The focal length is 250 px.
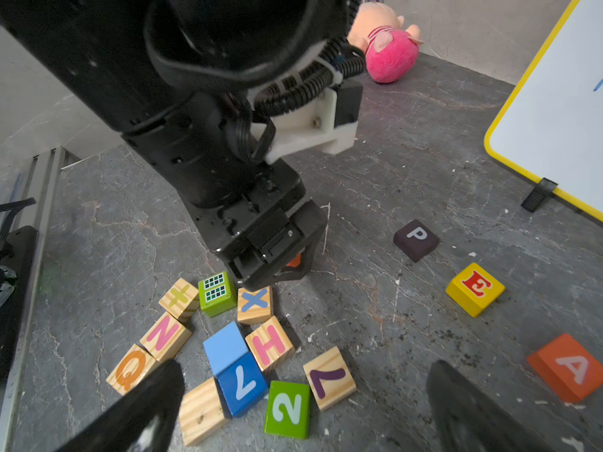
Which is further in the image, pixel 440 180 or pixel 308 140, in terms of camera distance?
pixel 440 180

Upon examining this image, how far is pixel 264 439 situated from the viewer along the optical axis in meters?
0.180

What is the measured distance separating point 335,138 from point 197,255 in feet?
0.644

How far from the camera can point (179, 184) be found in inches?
5.51

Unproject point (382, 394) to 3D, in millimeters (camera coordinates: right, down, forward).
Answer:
(60, 116, 184)

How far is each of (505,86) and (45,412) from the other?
66.3 cm

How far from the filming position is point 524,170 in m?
0.262

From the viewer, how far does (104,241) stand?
1.068ft

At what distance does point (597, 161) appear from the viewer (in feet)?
0.709

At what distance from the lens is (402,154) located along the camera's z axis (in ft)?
1.107

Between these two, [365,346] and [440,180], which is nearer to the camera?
[365,346]

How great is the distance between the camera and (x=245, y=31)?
82 millimetres

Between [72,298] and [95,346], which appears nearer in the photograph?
[95,346]

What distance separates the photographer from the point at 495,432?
0.060 m

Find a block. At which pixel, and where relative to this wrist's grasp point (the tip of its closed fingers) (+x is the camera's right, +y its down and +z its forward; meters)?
[569, 368], offset (0.177, 0.038, 0.069)

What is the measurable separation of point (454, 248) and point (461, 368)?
0.339ft

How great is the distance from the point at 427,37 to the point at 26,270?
752 millimetres

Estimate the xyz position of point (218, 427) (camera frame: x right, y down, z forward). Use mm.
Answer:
(-59, 134, 182)
